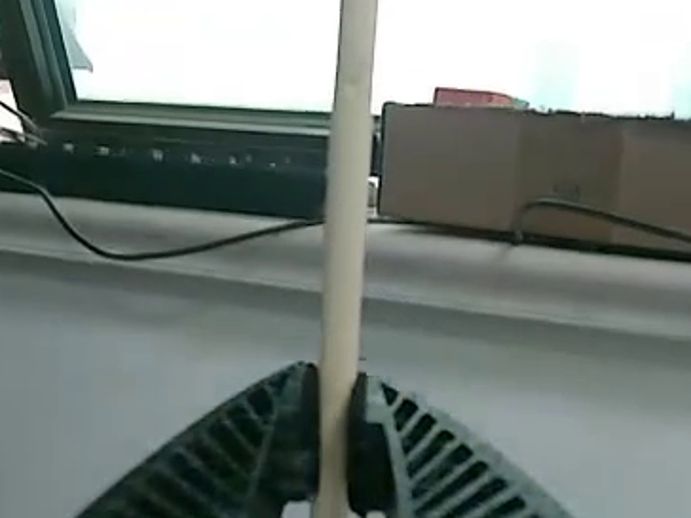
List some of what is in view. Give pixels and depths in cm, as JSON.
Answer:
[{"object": "cardboard box", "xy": [612, 177], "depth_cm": 31.6}]

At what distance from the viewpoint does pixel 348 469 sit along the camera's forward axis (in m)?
0.128

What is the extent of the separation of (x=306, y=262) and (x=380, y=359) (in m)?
0.060

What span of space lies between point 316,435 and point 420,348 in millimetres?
260

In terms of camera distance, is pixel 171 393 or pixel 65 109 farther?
pixel 65 109

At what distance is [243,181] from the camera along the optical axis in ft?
1.251

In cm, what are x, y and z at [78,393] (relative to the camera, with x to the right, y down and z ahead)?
(-13.6, 6.9, 45.1)

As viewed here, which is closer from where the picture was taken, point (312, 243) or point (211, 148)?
point (312, 243)

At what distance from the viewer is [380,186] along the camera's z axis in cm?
35.9

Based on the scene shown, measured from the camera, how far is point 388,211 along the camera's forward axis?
1.180 ft

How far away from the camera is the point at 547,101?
0.700 metres

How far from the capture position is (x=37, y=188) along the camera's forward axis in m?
0.401

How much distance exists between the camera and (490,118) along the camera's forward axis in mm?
331

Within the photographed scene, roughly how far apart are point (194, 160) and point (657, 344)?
0.707 feet

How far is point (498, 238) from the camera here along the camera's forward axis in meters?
0.342

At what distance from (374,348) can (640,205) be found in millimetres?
138

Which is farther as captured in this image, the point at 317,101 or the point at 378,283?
the point at 317,101

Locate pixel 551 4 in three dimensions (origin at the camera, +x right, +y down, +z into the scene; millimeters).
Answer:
(165, -204, 673)
